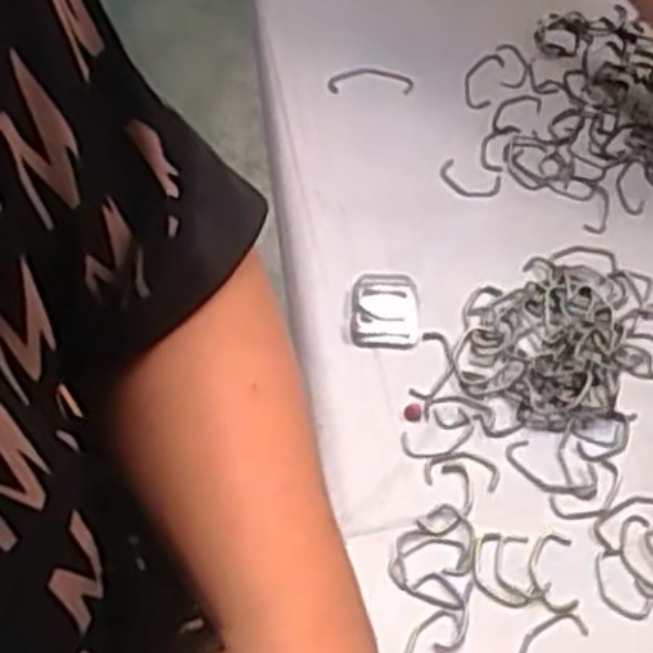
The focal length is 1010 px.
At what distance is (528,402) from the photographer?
1.505 feet

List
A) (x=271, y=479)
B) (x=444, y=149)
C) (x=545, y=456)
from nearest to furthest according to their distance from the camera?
(x=271, y=479) → (x=545, y=456) → (x=444, y=149)

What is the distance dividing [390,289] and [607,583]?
173 millimetres

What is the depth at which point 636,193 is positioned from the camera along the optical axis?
1.709 ft

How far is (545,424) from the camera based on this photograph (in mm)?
453

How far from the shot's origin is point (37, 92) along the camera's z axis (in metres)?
0.26

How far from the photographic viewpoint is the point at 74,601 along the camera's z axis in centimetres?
30.3

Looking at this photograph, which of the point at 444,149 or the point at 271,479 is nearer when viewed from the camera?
the point at 271,479

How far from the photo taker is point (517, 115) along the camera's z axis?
0.55m

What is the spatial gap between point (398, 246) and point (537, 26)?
17.5cm

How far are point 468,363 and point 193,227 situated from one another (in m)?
0.17

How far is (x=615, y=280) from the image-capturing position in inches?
19.31

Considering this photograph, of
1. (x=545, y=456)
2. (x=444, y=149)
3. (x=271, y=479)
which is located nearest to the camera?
(x=271, y=479)

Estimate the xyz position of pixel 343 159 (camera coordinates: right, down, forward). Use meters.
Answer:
(0.011, -0.089, 0.545)

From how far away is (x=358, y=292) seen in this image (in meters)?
0.49

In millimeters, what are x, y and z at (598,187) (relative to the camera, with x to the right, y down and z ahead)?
(145, -74, 523)

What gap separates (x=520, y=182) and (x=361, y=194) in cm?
8.4

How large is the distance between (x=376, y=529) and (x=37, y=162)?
22.8 centimetres

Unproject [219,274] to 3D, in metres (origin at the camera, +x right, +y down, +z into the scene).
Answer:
(-0.036, -0.018, 0.361)

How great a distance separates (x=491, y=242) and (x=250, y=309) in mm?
183

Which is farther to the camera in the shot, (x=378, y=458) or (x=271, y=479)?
(x=378, y=458)

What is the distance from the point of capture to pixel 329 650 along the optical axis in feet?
0.93
